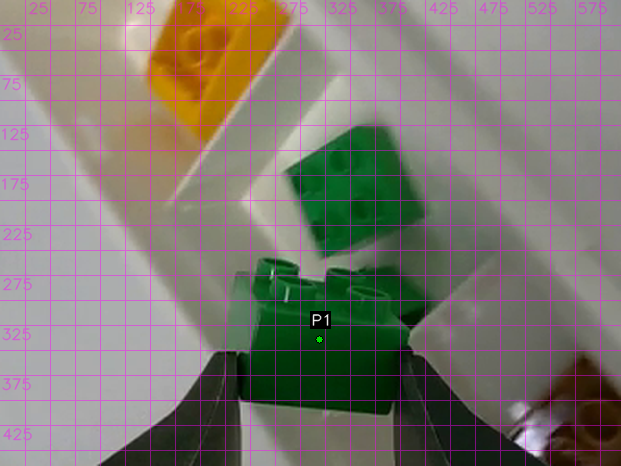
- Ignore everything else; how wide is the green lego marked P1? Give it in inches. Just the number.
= 1.5
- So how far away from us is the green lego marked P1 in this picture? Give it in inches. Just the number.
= 5.5
